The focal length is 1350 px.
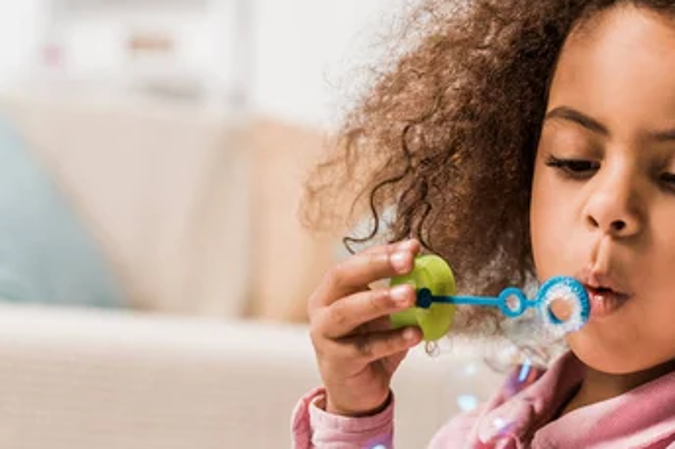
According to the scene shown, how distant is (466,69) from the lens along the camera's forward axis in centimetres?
82

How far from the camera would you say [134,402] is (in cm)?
121

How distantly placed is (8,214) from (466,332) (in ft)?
3.66

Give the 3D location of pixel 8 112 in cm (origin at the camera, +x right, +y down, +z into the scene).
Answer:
(-49, -17, 205)

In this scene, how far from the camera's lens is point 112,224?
6.74 feet

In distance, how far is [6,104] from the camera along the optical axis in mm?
2063

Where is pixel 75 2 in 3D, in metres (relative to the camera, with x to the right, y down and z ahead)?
(-0.71, -0.60, 3.74)

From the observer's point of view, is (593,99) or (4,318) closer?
(593,99)

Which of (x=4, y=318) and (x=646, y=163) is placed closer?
(x=646, y=163)

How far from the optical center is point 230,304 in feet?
6.90

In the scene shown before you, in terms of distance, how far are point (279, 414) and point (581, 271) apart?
2.02 ft

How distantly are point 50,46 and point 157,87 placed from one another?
0.35 meters

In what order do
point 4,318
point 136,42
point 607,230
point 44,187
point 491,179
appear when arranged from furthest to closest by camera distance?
point 136,42 > point 44,187 > point 4,318 > point 491,179 > point 607,230

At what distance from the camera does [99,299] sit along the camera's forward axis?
194 centimetres

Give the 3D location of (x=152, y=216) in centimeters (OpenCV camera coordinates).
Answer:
(-28, -1, 209)

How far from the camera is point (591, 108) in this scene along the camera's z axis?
0.69m

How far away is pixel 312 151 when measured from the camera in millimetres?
2096

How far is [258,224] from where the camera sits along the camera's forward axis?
2.14 meters

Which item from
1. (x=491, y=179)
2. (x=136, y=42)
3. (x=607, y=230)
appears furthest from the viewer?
(x=136, y=42)

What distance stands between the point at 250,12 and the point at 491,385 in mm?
2336

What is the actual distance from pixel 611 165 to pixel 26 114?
5.00ft

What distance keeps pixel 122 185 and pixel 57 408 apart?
0.93m

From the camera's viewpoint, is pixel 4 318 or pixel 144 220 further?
pixel 144 220
